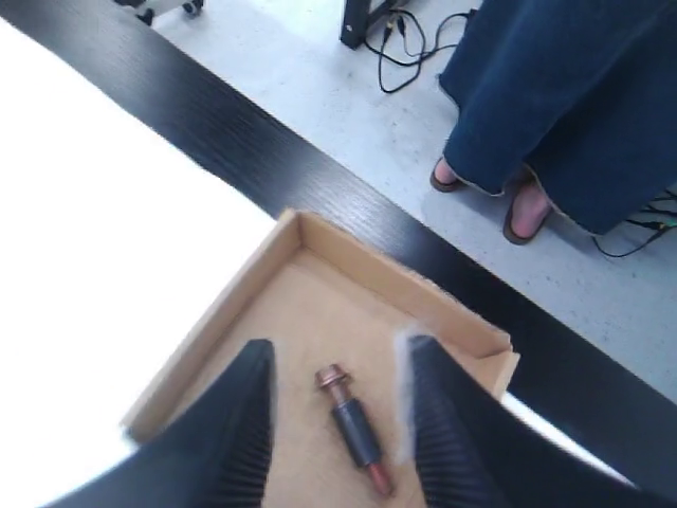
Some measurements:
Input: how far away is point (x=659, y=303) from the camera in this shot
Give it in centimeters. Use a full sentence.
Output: The depth of point (x=659, y=303) is 115.4 centimeters.
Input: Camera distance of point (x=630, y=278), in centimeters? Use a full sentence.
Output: The depth of point (x=630, y=278) is 117.3 centimeters.
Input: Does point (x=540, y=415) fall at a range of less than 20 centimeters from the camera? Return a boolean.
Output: false
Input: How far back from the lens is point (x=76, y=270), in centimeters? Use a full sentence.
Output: The z-distance from the camera to point (x=76, y=270) is 32.6 centimeters.
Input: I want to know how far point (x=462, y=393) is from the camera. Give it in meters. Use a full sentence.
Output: The distance from the camera to point (x=462, y=393) is 0.090 meters.
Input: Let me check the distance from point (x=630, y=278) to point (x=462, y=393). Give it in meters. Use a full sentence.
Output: The actual distance between point (x=630, y=278) and point (x=462, y=393) is close to 1.258 meters.
